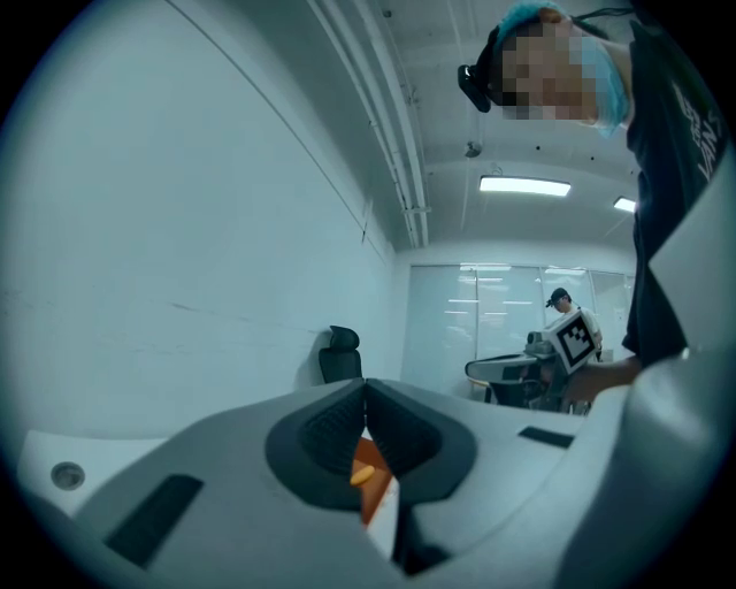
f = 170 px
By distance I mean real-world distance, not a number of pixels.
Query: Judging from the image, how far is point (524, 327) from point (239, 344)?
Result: 3.16m.
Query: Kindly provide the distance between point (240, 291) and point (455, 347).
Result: 2.58m.
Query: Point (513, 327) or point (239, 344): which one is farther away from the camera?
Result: Point (513, 327).
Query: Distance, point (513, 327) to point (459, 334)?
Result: 0.83m.
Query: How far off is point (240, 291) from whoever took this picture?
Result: 0.64m.
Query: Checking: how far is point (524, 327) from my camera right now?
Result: 2.00m.
